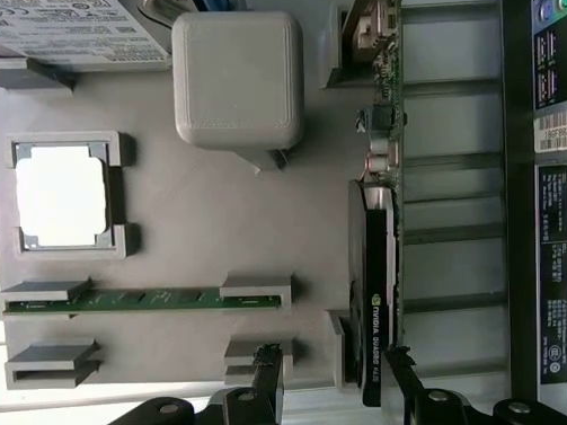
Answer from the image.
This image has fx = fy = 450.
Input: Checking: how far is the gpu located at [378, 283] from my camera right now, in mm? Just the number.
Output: 166
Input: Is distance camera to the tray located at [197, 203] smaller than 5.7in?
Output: no
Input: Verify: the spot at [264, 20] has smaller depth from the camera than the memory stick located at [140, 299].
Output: yes
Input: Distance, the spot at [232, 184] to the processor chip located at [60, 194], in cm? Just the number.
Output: 8.6
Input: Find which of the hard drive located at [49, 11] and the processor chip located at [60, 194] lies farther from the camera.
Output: processor chip
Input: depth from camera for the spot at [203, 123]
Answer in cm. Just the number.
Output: 10.0
